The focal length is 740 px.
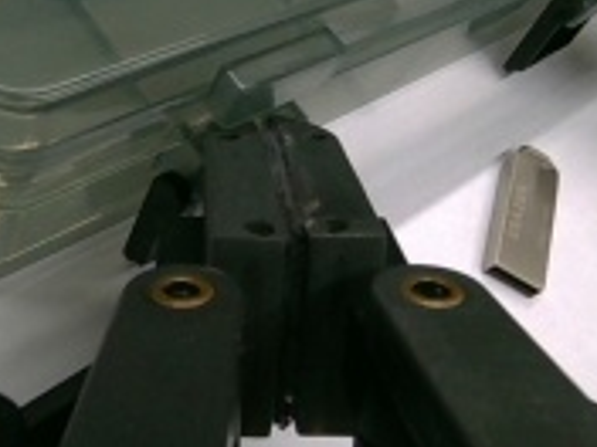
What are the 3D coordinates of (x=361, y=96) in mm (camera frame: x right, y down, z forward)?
(13, -28, 162)

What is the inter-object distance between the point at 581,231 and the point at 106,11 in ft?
0.439

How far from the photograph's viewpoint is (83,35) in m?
0.083

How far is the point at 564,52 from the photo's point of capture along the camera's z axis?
216 millimetres

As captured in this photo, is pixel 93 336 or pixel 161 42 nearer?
pixel 161 42

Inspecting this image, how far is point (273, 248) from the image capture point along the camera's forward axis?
0.247ft

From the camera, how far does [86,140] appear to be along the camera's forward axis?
0.088 metres

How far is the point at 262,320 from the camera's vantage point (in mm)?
78

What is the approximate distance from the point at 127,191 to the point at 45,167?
1.9cm

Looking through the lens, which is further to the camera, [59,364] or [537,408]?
[59,364]

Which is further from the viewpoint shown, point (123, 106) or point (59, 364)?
point (59, 364)

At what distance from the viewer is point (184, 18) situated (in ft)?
0.297

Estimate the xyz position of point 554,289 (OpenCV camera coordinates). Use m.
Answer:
(0.055, 0.014, 0.169)

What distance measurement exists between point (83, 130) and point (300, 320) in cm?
3.4

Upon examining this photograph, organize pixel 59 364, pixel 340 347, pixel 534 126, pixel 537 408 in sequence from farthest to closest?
pixel 534 126, pixel 59 364, pixel 340 347, pixel 537 408

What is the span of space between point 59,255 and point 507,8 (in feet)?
0.373

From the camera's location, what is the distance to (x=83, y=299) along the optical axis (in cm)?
12.0

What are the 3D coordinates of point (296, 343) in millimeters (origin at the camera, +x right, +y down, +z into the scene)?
(0, 13, 81)

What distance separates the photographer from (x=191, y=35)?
0.295ft

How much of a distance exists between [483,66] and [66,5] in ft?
0.448

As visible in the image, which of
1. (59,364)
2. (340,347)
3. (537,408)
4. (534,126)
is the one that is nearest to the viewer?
(537,408)

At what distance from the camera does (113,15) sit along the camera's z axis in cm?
8.6

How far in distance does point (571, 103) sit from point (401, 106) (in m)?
0.057
